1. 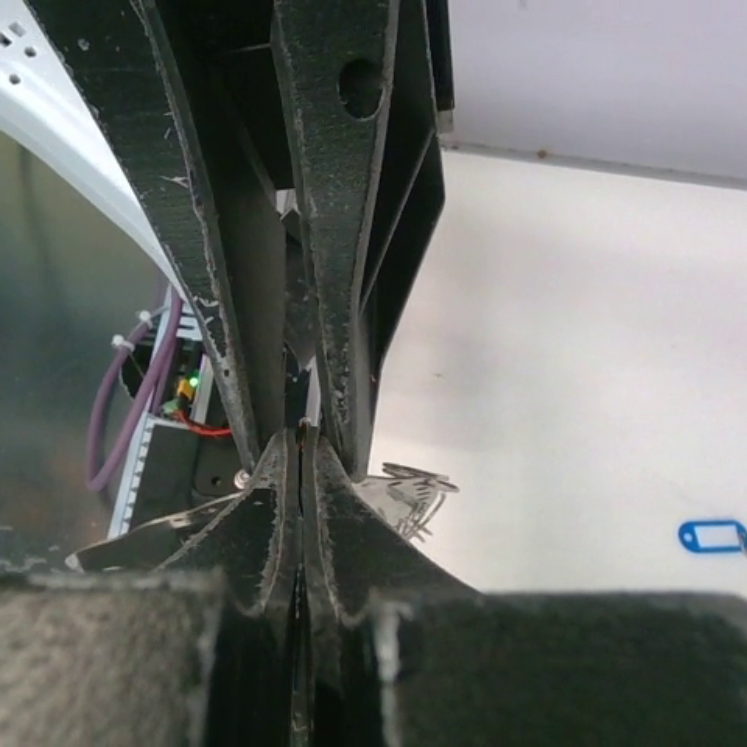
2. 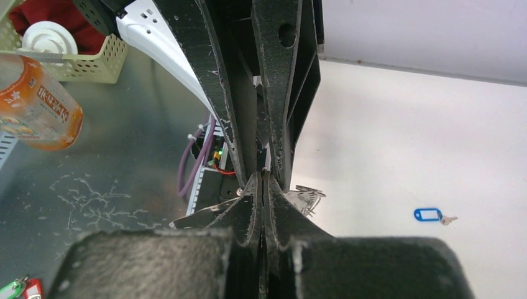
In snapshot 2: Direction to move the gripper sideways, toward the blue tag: right.
